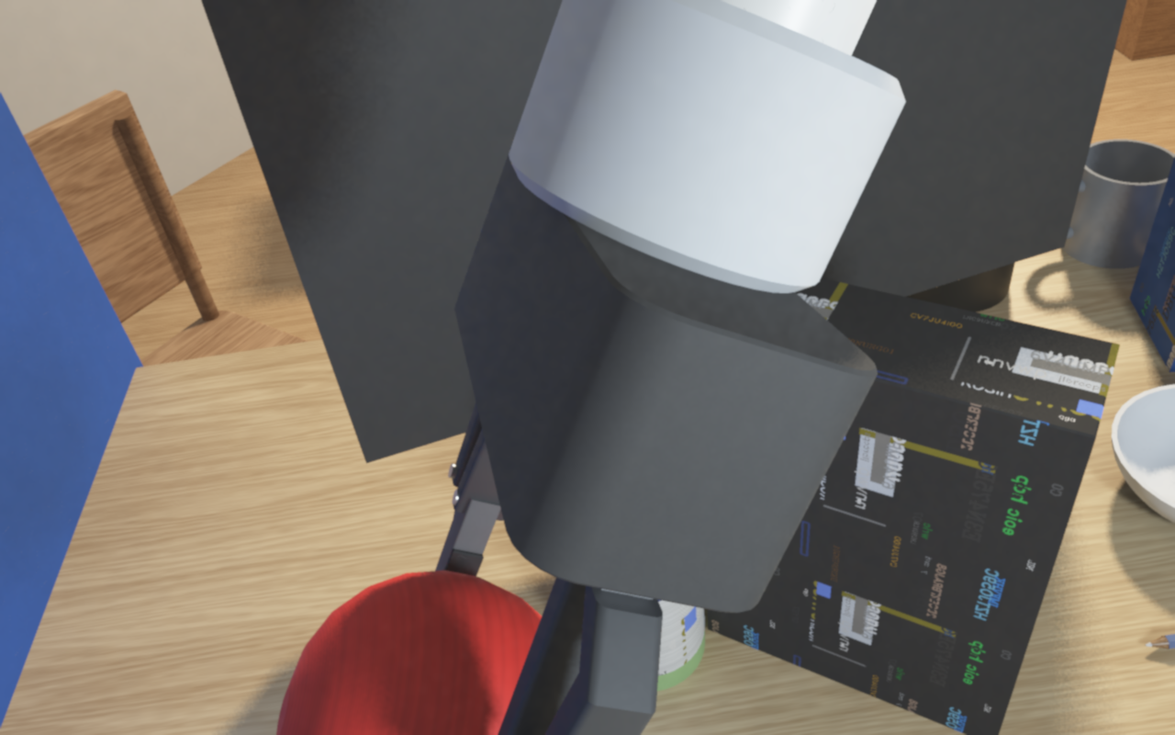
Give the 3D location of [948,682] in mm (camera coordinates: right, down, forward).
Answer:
(179, 156, 482)

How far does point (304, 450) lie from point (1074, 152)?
1.870 ft

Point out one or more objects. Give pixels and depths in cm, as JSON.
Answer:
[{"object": "box", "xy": [935, 508], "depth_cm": 41.4}]

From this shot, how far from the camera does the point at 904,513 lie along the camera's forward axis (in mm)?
426

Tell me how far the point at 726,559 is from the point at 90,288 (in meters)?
0.724

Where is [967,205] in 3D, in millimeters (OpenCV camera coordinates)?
(247, -105, 631)

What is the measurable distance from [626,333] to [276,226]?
9.065ft

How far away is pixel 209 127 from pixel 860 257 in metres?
2.795

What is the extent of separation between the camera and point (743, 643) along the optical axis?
55.4cm

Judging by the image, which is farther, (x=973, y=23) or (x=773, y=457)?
(x=973, y=23)

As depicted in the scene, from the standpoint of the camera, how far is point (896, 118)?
0.189 m

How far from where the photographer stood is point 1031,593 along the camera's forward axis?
1.367ft

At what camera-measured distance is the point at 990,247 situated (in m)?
0.661

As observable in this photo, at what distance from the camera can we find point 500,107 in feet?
1.589

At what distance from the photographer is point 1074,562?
1.884ft

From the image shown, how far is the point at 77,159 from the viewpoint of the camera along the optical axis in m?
1.346

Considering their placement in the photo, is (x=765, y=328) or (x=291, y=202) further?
(x=291, y=202)

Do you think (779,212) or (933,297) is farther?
(933,297)
